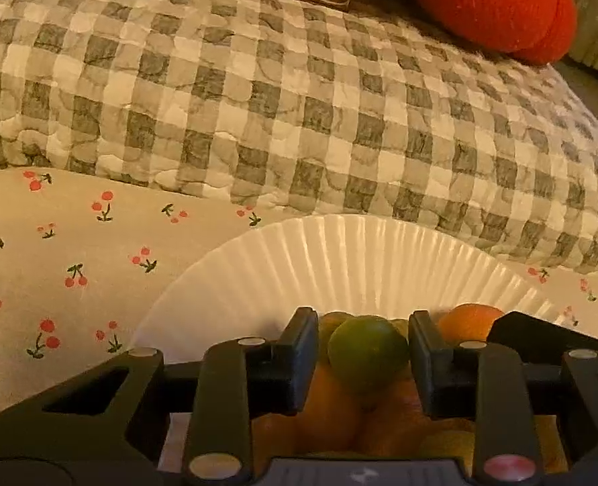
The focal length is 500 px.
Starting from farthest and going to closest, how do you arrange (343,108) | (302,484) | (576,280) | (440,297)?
(576,280)
(343,108)
(440,297)
(302,484)

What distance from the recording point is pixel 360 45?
0.980 ft

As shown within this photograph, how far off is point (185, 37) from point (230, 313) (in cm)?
15.3

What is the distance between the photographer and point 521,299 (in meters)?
0.225

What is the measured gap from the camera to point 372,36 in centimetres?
31.3

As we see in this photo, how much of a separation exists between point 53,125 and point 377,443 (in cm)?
21.2

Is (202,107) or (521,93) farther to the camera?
(521,93)

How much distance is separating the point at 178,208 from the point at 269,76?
8.4 cm

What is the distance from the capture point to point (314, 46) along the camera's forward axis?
281mm

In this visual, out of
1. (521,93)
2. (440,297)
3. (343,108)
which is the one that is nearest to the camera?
(440,297)

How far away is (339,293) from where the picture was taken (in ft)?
0.709

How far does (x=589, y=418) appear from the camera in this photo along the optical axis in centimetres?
6.6

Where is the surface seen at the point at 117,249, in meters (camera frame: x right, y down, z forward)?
(-0.087, 0.004, 0.228)

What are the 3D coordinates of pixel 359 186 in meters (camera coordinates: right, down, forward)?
(0.032, -0.030, 0.267)

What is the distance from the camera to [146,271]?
0.740 feet

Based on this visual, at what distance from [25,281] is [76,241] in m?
0.033

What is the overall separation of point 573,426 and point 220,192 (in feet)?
0.709

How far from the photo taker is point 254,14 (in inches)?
11.27

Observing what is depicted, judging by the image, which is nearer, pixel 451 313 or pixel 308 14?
pixel 451 313

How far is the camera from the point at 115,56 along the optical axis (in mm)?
232

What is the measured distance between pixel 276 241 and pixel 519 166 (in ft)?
0.568

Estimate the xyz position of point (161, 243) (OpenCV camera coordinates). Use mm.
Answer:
(-67, 1, 236)
